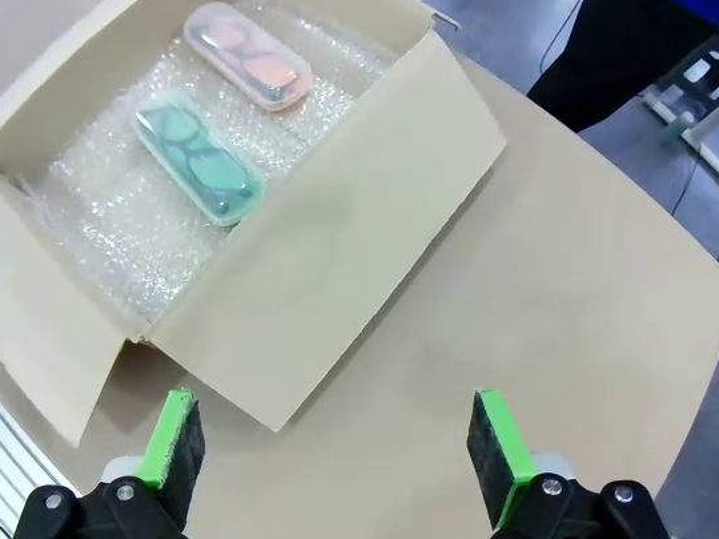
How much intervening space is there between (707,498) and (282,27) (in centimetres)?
180.8

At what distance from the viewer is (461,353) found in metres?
0.410

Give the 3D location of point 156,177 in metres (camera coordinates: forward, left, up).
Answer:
(0.424, 0.192, 0.088)

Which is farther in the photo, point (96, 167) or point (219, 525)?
point (96, 167)

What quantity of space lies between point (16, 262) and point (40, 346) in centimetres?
6.7

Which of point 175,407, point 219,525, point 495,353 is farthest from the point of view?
point 495,353

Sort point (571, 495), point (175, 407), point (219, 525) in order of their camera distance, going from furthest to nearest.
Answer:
point (219, 525) → point (175, 407) → point (571, 495)

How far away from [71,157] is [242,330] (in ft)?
0.916

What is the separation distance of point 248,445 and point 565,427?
0.928 ft

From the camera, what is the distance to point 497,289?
42.9 cm

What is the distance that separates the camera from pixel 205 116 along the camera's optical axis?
0.444 meters

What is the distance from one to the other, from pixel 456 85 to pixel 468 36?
1467mm

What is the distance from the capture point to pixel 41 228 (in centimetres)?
33.8

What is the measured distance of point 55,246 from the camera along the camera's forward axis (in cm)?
32.7

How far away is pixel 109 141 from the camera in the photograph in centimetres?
43.1

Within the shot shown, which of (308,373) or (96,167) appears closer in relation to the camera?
(308,373)

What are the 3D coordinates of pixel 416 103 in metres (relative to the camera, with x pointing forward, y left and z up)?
(0.377, -0.046, 0.137)

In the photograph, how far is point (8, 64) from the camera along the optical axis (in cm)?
46.3

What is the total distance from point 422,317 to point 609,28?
71.3 centimetres

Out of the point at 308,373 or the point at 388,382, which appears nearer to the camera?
the point at 308,373

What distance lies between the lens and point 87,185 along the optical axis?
0.418 m

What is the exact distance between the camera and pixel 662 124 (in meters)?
1.615

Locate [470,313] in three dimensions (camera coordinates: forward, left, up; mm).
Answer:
(421, -99, -39)
